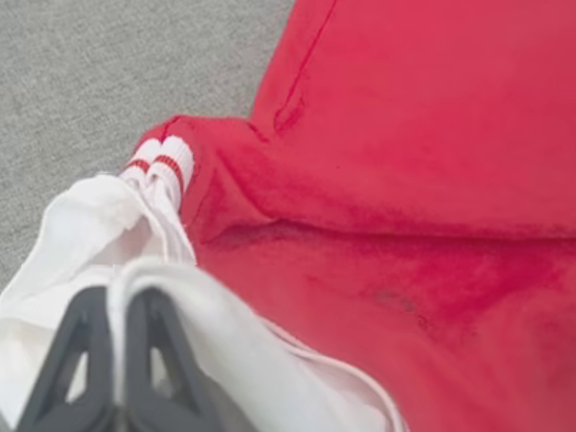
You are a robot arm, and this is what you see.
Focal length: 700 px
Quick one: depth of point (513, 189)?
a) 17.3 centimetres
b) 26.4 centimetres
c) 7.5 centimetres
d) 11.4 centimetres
b) 26.4 centimetres
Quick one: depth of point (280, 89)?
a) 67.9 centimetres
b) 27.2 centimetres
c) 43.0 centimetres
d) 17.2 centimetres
b) 27.2 centimetres
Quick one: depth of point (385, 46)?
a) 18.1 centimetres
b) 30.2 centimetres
b) 30.2 centimetres
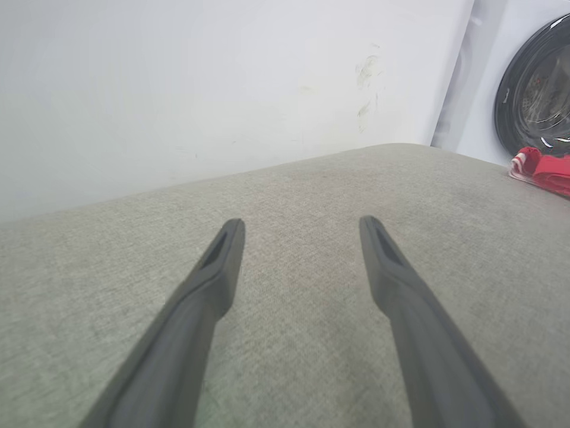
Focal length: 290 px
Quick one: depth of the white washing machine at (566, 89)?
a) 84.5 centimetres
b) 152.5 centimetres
a) 84.5 centimetres
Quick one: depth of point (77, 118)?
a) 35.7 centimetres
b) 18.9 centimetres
a) 35.7 centimetres
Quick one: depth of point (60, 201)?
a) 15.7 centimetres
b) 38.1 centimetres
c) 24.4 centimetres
b) 38.1 centimetres
